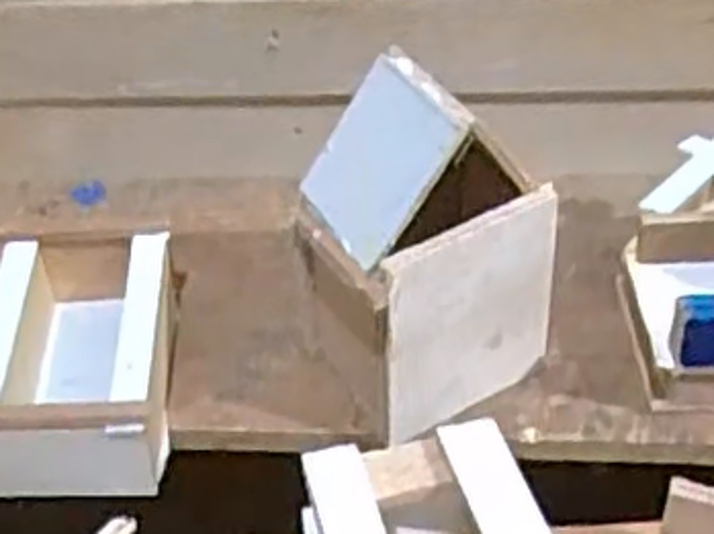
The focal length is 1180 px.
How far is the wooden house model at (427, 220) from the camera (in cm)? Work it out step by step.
Edges: (374, 59), (518, 382)
Physical size ~ 17.8 cm
Size in pixels = sqrt((518 - 374)**2 + (382 - 59)**2) = 354 px
Distance = focal length * physical size / size in pixels = 1180 * 17.8 / 354 = 59.3 cm
